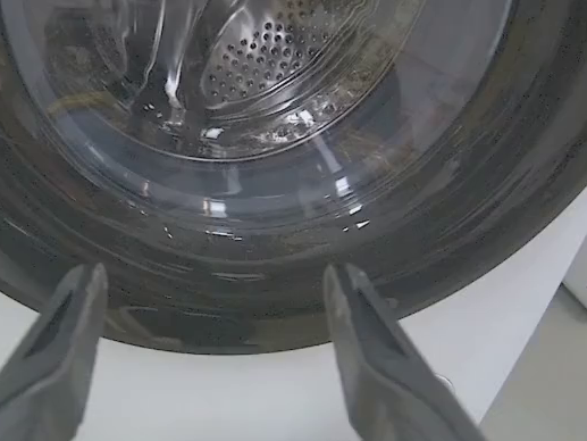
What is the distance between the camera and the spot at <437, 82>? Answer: Roughly 407 millimeters
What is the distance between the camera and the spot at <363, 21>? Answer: Roughly 402 millimeters
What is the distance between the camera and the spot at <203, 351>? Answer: Roughly 417 millimeters
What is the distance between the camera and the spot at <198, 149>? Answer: Roughly 413 millimeters
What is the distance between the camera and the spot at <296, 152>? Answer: Roughly 433 millimeters
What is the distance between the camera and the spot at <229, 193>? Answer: Roughly 419 millimeters
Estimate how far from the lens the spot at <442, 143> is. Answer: Roughly 404 millimeters
